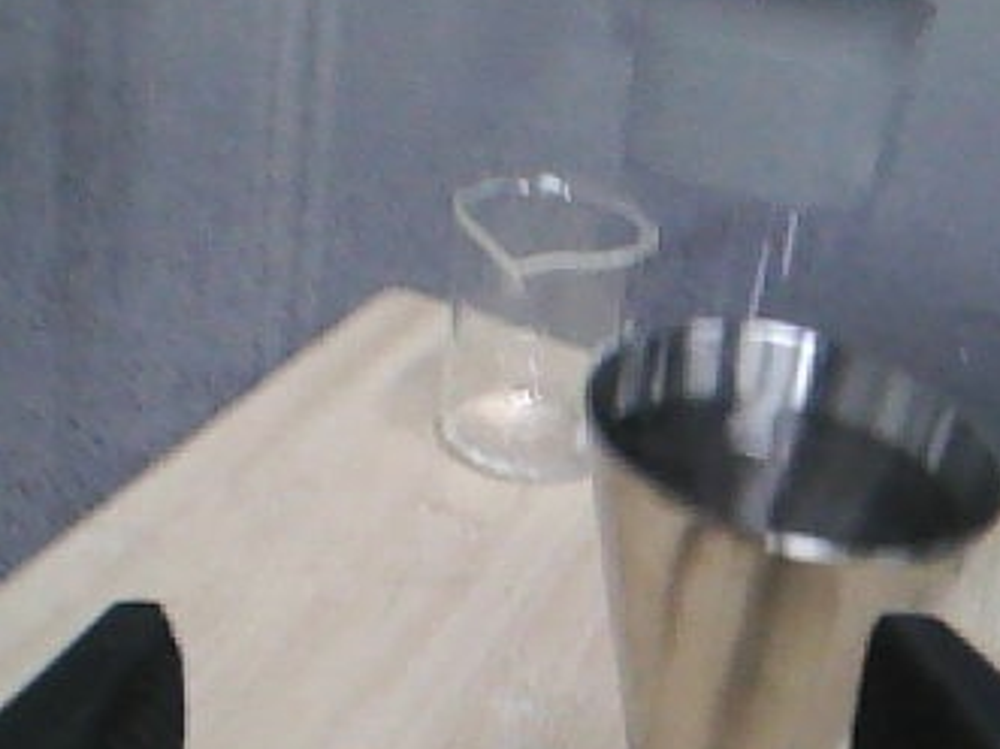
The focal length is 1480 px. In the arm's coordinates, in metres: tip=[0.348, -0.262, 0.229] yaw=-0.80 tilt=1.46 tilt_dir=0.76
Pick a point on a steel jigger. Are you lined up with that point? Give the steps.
Steel jigger: pixel (793, 490)
Going straight down, the gripper lands: below the picture
Gap right in the picture ≈ 0.035 m
Gap up in the picture ≈ 0.058 m
Picture right, in the arm's axes = (cos(yaw), sin(yaw)) = (cos(-0.80), sin(-0.80)) = (0.697, -0.717)
Picture up, in the arm's axes = (-sin(yaw), cos(yaw)) = (0.717, 0.697)
Move = gap right × picture right + gap up × picture up = 0.035 × (0.697, -0.717) + 0.058 × (0.717, 0.697) = (0.066, 0.015) m
Target = tip + move = (0.348, -0.262) + (0.066, 0.015) = (0.414, -0.247) m
Length of the move = √(0.066² + 0.015²) = 0.068 m
Lined up (within 0.02 m)? 0.068 ≥ 0.02, so no
